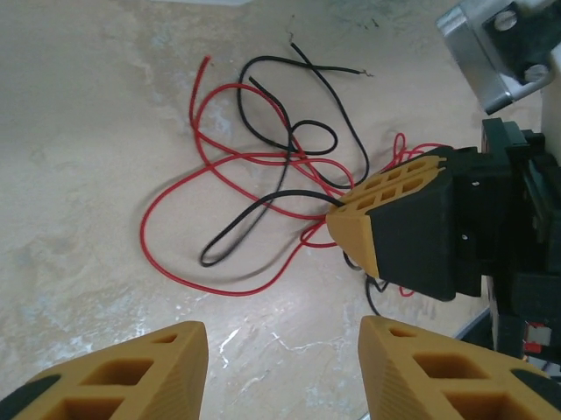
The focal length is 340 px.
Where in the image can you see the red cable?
(155,265)

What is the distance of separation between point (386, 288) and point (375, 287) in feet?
0.046

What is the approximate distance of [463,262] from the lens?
14.9cm

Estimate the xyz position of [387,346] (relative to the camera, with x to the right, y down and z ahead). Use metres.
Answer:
(0.024, 0.030, 0.073)

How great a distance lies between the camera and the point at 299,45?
1.012 feet

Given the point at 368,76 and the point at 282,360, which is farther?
the point at 368,76

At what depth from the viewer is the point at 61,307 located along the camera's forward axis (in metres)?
0.209

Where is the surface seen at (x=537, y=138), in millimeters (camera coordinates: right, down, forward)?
(111, -29, 143)

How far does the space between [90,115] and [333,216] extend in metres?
0.170

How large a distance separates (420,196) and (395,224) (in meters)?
0.017

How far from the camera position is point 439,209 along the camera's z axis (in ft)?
0.450

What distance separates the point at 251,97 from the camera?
0.925 ft

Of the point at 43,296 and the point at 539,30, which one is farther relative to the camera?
the point at 43,296

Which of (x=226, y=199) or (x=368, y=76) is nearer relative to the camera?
(x=226, y=199)

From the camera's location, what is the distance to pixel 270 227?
0.942 feet

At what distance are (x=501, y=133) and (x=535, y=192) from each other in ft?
0.186

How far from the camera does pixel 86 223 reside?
0.218 metres

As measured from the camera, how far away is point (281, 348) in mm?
289
